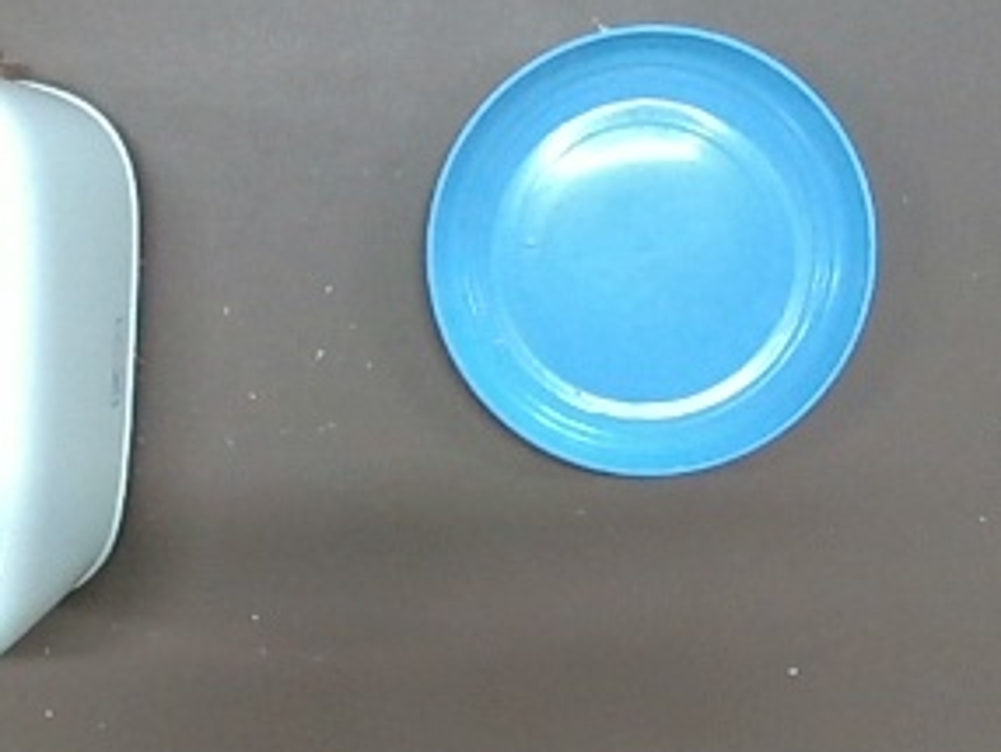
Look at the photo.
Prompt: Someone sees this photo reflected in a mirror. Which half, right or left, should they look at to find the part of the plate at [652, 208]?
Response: Left

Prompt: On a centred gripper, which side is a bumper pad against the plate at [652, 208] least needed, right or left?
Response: Left

